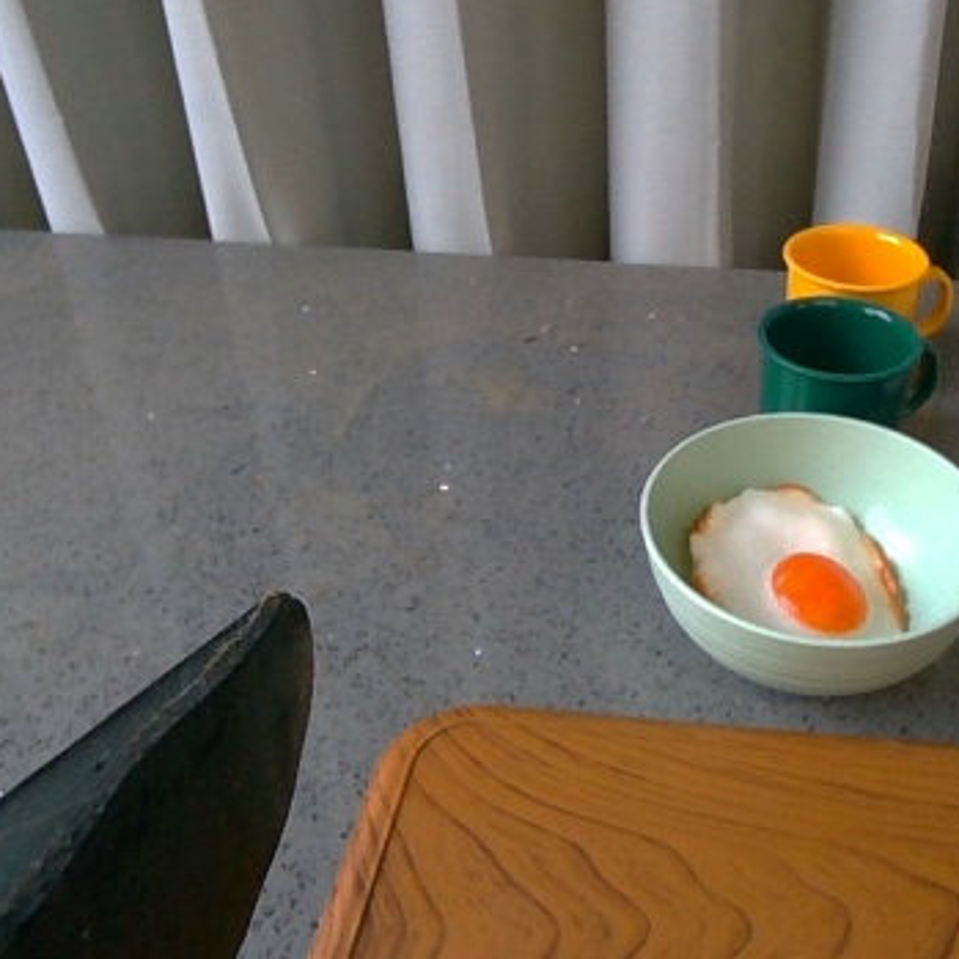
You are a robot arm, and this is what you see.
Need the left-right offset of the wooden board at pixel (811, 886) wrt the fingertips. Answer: right by 4.0 cm
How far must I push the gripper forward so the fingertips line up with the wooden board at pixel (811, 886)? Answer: 12.7 cm
